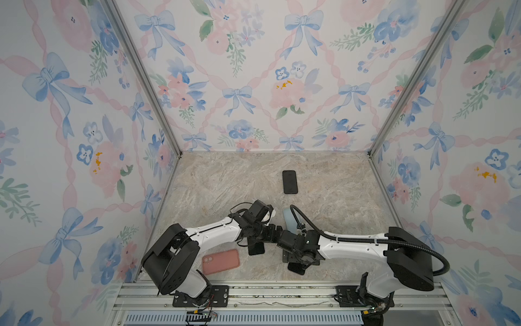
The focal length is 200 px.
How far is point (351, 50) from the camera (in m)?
0.84
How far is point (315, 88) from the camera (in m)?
0.96
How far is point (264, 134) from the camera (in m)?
1.18
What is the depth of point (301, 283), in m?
0.80
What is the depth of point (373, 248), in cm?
47.7
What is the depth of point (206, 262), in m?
0.84
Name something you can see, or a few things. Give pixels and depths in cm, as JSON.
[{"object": "pink phone case", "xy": [227, 259], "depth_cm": 85.4}]
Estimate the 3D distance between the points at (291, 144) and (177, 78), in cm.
68.6
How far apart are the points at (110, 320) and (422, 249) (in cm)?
98.5
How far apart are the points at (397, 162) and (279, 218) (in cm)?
68.0
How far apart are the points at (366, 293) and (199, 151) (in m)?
1.06
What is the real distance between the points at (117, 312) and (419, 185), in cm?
131.4
